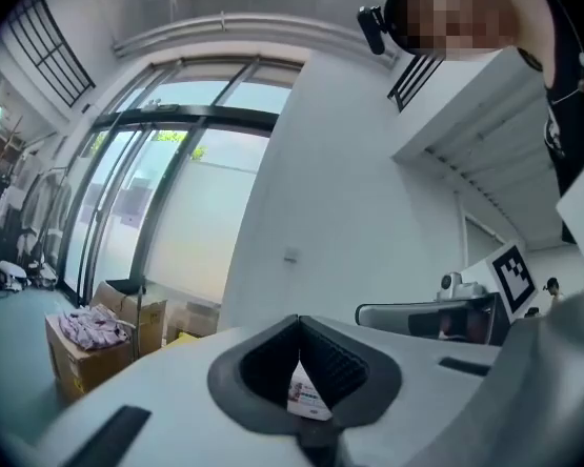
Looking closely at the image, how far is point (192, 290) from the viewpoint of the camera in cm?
116.8

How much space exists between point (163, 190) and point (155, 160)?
503 mm

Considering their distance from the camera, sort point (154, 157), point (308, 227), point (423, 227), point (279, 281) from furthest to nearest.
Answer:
point (154, 157) > point (423, 227) > point (308, 227) > point (279, 281)

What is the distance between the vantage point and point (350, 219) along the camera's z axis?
3.710ft

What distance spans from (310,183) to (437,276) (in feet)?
4.661

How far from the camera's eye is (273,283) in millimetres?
961

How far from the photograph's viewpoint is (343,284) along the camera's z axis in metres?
1.016

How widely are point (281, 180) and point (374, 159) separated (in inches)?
35.39

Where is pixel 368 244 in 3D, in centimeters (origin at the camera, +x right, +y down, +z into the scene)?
(56.8, 7.9, 110.4)

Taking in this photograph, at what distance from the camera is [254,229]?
102.1 centimetres

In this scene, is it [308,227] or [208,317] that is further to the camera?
[208,317]

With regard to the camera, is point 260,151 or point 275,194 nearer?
point 275,194

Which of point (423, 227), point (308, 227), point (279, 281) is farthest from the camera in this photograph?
point (423, 227)

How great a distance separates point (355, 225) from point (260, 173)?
797mm

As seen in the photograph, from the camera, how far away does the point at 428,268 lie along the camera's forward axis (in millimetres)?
1132

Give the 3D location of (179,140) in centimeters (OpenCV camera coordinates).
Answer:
(-128.3, -107.5, 145.8)

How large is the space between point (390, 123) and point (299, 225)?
159.4cm

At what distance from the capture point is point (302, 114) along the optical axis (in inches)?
52.22

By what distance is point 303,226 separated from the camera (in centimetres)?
107.4

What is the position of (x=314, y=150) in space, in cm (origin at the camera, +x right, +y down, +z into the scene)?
(18.1, -68.7, 123.2)

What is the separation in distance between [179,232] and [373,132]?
6.993ft

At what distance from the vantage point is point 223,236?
1298mm
